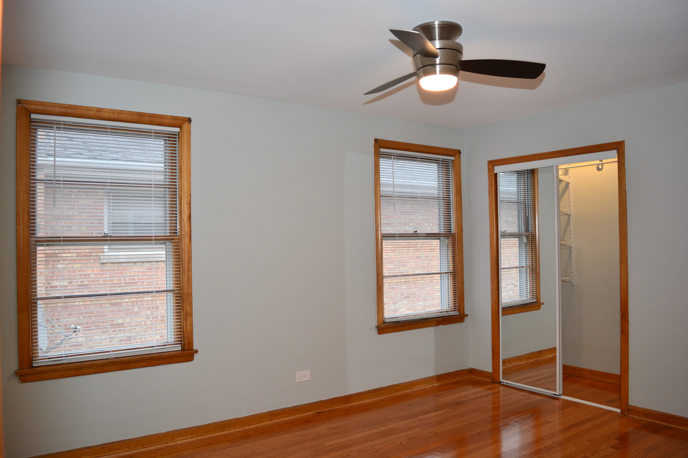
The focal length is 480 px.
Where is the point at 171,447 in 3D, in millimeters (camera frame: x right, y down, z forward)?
(-1233, 1561, 3416)

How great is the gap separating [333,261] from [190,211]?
1.33 m

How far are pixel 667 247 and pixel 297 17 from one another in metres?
3.28

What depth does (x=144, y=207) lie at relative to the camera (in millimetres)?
3525

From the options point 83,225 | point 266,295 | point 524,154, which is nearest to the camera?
point 83,225

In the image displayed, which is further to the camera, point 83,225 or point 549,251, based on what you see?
point 549,251

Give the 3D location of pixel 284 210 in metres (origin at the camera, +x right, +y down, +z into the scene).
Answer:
(-0.51, -0.16, 4.04)

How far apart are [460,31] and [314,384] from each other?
2.99 m

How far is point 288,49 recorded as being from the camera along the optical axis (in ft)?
9.71

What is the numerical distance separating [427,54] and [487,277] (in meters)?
3.17

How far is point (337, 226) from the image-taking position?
4.32 metres

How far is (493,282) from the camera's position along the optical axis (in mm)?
4926

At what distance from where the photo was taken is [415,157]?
4879mm

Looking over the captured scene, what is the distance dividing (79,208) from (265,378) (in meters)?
1.89

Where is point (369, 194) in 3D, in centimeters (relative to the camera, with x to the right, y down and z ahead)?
(24, -33, 452)

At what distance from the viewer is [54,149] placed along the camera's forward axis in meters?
3.23

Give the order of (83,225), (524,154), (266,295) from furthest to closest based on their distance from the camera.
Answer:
(524,154), (266,295), (83,225)

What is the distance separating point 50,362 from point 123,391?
504 millimetres

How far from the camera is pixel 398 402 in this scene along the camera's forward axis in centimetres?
437

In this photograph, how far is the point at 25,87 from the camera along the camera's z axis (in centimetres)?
312

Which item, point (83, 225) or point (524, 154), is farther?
point (524, 154)

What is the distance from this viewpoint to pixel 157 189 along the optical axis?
11.7 ft
